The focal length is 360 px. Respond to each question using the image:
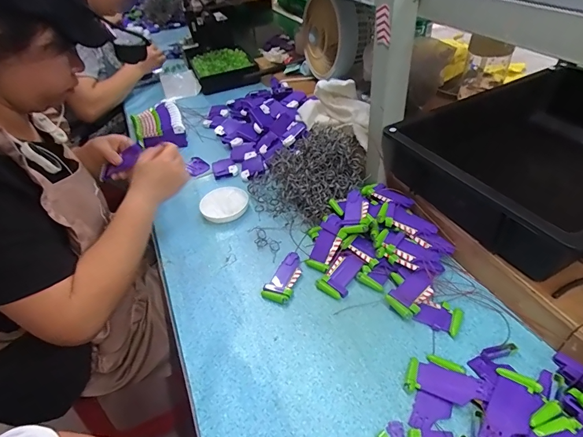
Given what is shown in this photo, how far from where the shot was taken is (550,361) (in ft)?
1.427

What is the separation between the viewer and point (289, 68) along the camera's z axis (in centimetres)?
104.7

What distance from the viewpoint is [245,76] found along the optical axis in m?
1.102

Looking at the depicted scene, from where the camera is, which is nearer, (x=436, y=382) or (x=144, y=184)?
(x=436, y=382)

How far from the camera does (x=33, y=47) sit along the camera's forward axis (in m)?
0.461

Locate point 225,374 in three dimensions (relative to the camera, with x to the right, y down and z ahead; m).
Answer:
(-0.083, 0.196, 0.455)

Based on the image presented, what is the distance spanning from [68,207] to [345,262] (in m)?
0.447

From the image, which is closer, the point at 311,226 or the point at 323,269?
the point at 323,269

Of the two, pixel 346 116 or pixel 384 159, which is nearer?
pixel 384 159

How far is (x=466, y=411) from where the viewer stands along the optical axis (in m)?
0.401

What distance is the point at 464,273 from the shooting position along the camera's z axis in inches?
21.00

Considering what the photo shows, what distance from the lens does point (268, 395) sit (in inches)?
17.16

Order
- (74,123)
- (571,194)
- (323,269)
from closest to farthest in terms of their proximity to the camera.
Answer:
(323,269) < (571,194) < (74,123)

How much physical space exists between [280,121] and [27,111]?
491mm

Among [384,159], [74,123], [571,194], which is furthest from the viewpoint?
[74,123]

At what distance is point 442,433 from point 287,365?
0.187m

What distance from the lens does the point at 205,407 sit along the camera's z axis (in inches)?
16.93

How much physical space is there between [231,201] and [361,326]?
13.49 inches

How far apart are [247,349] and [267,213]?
27.6 cm

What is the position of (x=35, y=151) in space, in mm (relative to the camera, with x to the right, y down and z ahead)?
(-391, -103, 553)

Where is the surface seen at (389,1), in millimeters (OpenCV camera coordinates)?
(128, -284, 473)

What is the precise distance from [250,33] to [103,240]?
2098mm

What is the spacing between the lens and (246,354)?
474mm
